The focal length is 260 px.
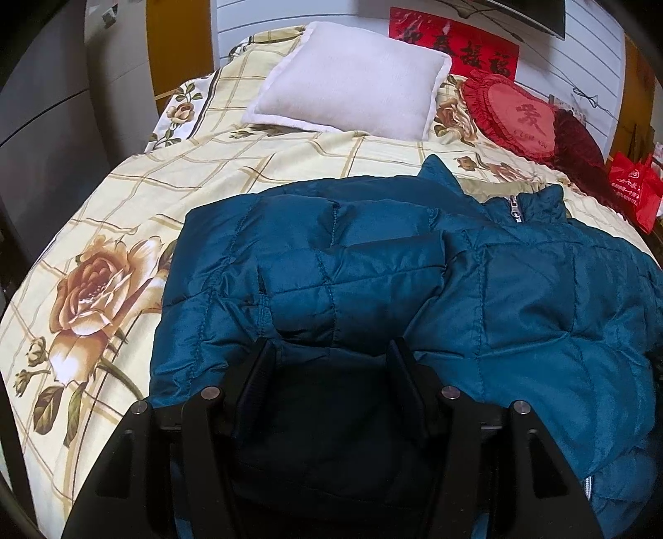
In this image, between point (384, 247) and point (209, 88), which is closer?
point (384, 247)

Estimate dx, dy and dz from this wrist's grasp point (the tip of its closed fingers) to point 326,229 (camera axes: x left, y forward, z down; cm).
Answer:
(0.3, 1.0, -6.2)

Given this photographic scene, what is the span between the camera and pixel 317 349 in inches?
4.58

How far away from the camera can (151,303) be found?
0.516 feet

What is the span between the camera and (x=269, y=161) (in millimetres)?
291

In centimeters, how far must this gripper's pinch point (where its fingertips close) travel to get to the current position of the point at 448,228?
9.3

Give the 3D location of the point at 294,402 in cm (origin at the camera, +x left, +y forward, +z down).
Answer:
(1.5, 9.7, 5.2)

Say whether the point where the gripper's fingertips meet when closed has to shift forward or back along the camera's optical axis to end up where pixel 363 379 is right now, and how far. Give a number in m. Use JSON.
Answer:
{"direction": "back", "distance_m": 0.025}

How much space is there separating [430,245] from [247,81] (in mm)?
655

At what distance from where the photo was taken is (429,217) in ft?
0.473

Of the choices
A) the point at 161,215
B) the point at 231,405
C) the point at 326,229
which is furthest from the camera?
the point at 161,215

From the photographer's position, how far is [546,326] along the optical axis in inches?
3.68

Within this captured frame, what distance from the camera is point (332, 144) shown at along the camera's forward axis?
13.95 inches

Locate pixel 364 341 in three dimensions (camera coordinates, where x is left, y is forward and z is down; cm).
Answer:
(-1.5, 11.6, 2.9)

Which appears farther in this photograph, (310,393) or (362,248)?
(362,248)

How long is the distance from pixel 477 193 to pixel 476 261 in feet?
0.550

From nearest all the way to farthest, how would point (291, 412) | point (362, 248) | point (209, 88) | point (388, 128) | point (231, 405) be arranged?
point (231, 405) < point (291, 412) < point (362, 248) < point (388, 128) < point (209, 88)

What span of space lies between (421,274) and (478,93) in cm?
87.0

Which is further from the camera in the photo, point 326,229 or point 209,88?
point 209,88

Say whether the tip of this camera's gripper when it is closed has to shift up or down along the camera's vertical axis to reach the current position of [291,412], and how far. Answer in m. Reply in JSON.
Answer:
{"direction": "down", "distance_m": 0.021}

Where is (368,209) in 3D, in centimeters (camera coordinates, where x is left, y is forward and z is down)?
(-2.2, 14.9, -4.2)

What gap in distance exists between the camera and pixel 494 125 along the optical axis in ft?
1.928

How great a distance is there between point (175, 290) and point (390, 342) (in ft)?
0.383

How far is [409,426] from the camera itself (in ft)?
0.243

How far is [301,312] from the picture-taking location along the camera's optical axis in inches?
4.45

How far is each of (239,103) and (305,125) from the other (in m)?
0.228
